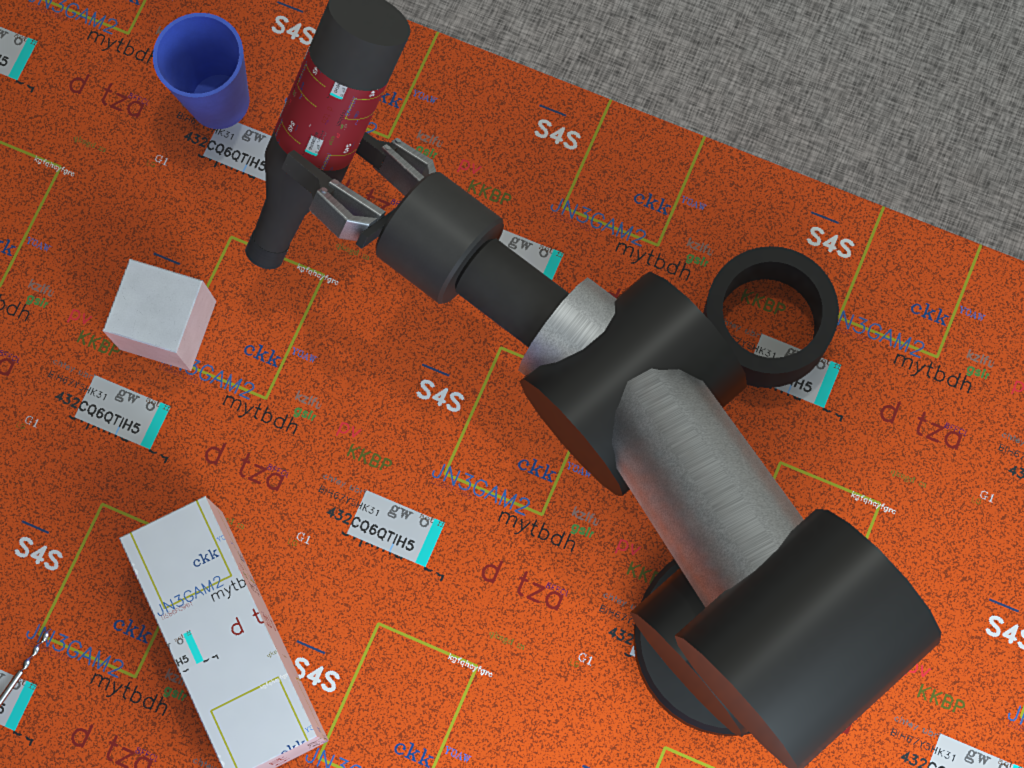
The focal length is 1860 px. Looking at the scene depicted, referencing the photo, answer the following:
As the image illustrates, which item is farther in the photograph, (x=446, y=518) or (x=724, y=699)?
(x=446, y=518)

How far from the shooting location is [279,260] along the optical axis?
1415 millimetres

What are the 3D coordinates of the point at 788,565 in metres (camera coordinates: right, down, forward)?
(0.164, 0.108, 1.104)

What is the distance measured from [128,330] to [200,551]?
18.3 cm

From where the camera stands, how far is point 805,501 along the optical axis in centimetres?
143.3

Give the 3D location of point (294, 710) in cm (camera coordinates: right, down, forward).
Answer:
(-15.6, 23.4, 133.3)

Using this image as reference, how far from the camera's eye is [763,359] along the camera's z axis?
141.0cm

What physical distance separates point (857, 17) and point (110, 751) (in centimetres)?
131.7

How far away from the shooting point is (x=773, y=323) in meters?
1.466

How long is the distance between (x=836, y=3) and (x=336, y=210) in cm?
113.2

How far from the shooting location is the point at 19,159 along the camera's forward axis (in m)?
1.513

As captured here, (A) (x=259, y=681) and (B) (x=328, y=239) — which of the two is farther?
(B) (x=328, y=239)

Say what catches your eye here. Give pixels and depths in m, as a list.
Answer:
- cube [160, 314]: 1.417 m

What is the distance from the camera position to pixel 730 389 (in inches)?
50.84

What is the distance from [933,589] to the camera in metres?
1.415

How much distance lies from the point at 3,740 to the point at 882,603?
2.282 feet

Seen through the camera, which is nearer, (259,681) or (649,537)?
(259,681)

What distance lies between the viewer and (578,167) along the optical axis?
1.500 m
